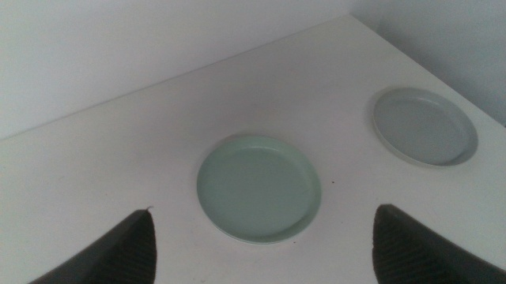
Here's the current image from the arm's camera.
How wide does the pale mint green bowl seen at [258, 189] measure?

About 18.1cm.

